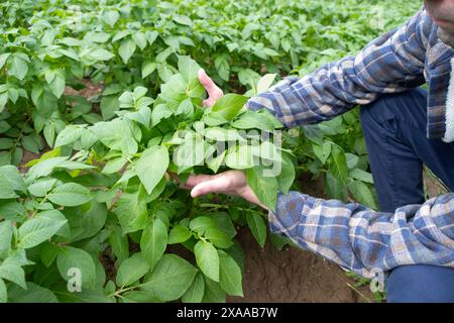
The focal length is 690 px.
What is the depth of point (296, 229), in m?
1.406
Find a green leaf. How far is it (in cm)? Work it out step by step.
Pixel: (169, 278)
Edge pixels: (148, 293), (190, 263)
Span in pixels = √((190 − 148)² + (293 − 263)²) = 52 px
Actual span ≈ 10.5 cm
Depth = focal length × actual span ÷ span in pixels = 690 × 10.5 ÷ 52 = 139.3 cm
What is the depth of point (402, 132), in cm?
166.0
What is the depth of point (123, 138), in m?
1.426
